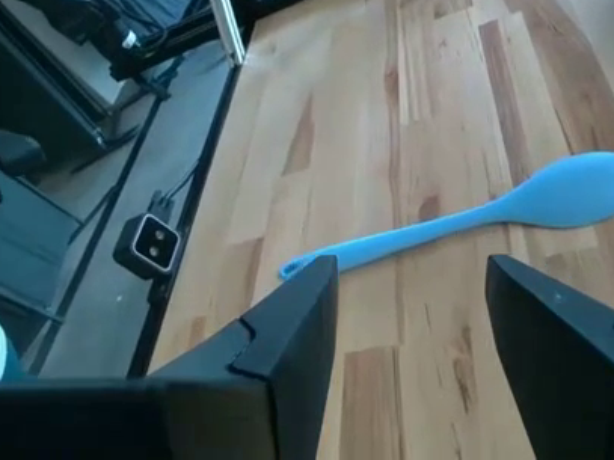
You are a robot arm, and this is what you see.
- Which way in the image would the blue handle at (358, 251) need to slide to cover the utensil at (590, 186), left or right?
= right
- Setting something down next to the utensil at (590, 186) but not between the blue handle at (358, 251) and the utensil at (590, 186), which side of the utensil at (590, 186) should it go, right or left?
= right
